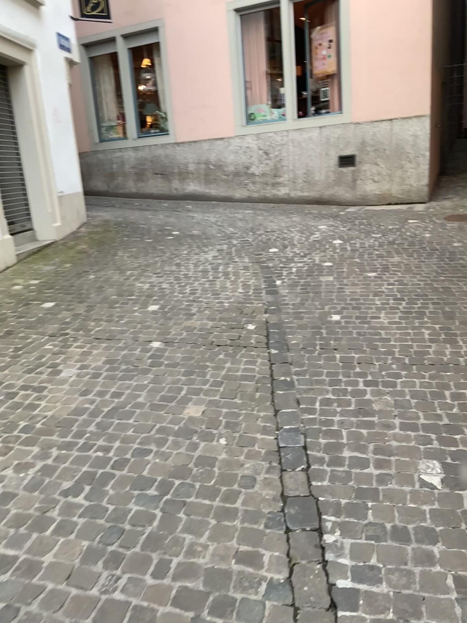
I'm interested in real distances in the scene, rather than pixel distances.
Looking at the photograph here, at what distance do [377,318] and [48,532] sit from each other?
2.66 m

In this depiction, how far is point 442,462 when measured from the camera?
224 cm

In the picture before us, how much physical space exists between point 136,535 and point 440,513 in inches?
45.6

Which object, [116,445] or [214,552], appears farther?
[116,445]

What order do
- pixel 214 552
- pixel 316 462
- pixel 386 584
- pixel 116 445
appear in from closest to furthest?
pixel 386 584 → pixel 214 552 → pixel 316 462 → pixel 116 445

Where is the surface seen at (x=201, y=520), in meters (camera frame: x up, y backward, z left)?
(-0.85, -2.05, 0.12)

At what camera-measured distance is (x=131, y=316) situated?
428 centimetres

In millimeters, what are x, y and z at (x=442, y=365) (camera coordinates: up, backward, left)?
(-355, -3061, -1236)

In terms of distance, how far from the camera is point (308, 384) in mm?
3035

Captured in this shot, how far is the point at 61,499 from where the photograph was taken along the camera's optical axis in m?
2.20

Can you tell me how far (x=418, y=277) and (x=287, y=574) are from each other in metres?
3.35

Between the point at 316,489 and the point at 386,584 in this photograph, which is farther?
the point at 316,489

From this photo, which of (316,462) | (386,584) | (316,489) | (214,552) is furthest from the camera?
(316,462)

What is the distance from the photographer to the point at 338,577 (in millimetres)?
1775

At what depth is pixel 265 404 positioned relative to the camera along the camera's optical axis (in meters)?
2.87

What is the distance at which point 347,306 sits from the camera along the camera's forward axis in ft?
13.5

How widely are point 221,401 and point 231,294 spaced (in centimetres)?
185

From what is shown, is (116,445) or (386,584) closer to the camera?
(386,584)

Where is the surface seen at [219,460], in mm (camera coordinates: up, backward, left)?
(-719, -2410, 63)

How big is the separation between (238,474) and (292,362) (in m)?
1.13

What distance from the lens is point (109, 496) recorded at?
2.20 m

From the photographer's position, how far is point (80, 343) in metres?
3.81

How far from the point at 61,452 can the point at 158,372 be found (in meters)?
0.90
